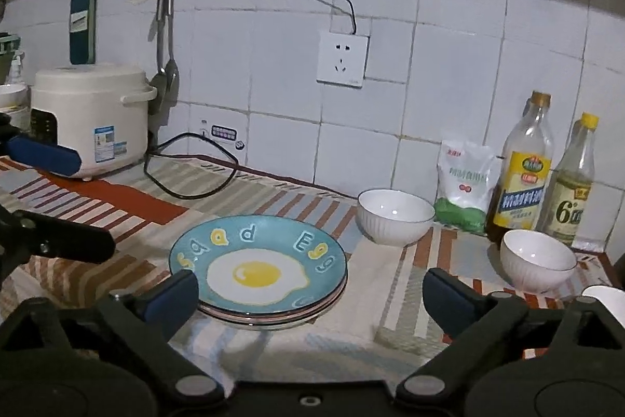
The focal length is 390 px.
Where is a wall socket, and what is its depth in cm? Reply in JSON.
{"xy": [342, 55], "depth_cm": 65.6}
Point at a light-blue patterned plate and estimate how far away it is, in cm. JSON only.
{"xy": [250, 264], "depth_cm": 44.9}
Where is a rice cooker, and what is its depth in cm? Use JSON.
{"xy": [91, 109], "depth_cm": 61.3}
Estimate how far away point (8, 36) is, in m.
0.909
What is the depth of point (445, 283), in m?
0.117
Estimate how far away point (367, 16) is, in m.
0.622
